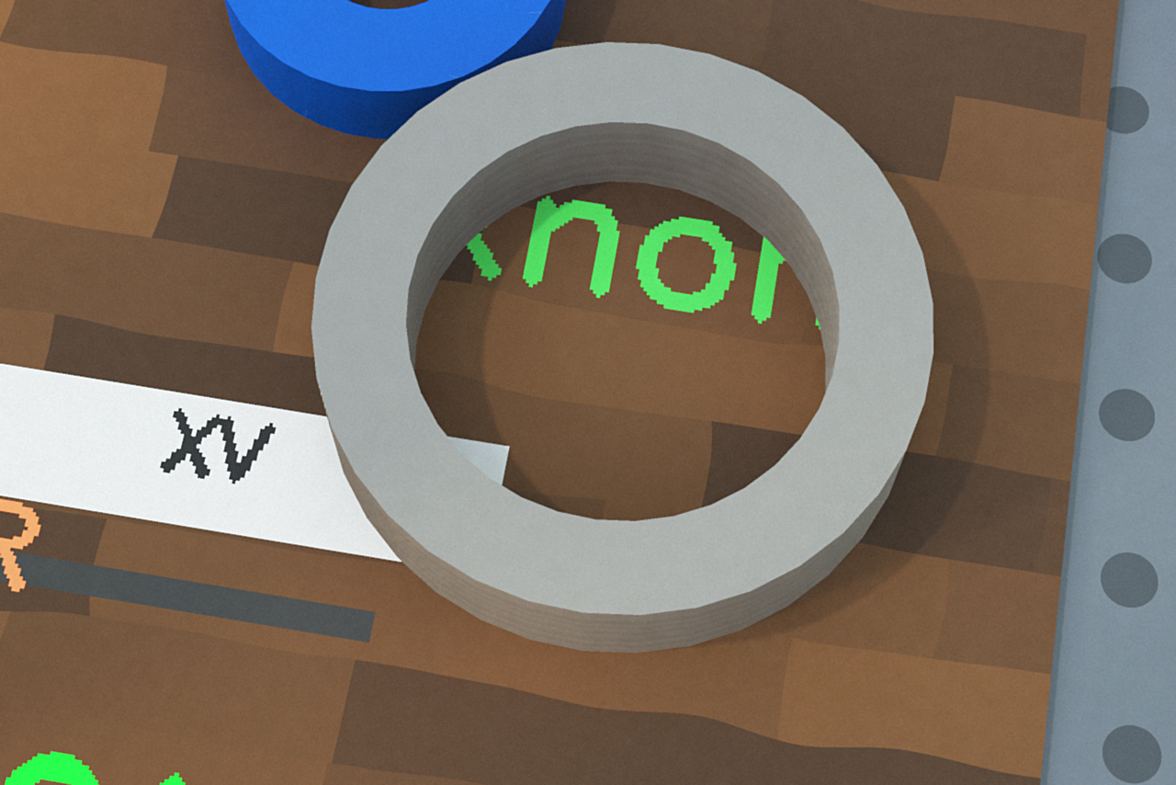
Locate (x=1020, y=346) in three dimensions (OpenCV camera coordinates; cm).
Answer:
(8.0, -0.9, 44.0)

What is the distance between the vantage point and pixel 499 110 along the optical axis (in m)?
0.430

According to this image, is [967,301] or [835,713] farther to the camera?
[967,301]

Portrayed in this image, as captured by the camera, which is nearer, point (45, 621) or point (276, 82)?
point (45, 621)

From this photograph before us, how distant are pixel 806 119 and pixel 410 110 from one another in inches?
2.93

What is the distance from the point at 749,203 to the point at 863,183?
2.5 cm

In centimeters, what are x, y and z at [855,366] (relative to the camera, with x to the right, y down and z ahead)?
(4.7, -0.5, 41.2)

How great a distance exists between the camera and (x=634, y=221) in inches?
17.66

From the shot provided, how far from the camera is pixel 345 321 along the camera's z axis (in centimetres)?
41.4

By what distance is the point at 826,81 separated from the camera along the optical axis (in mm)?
460

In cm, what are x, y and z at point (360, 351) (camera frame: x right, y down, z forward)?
(-4.0, -0.7, 41.2)

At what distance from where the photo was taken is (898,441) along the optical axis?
0.407 m

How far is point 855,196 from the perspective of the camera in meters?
0.424

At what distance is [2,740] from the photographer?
0.411 meters

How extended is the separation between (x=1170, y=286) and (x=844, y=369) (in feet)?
0.250

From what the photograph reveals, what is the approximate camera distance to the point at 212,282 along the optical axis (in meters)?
0.443

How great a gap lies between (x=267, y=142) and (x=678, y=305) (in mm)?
85

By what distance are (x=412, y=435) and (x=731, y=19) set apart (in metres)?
0.115

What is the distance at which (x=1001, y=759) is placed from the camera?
1.349 ft

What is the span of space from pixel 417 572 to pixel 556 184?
0.263 ft
